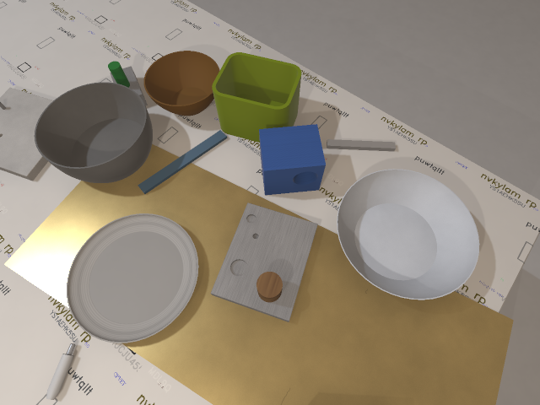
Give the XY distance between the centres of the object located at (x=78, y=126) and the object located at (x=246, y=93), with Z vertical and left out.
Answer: 219 millimeters
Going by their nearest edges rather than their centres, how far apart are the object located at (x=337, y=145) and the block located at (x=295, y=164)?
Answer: 23 millimeters
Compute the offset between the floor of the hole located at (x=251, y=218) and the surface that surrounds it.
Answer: 4 millimeters
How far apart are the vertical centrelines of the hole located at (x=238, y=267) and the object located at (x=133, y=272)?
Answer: 121 millimeters
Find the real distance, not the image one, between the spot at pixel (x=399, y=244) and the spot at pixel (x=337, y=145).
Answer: 159 millimeters
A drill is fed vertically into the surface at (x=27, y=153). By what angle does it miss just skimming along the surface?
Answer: 90 degrees
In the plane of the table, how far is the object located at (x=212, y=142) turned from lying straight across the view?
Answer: 41 degrees
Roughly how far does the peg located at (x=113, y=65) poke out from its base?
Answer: 37 millimeters
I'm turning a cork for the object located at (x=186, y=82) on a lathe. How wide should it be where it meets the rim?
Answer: 105 millimeters
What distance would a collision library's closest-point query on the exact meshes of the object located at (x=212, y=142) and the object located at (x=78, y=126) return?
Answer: 19 millimeters
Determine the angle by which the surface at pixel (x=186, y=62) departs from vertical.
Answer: 23 degrees
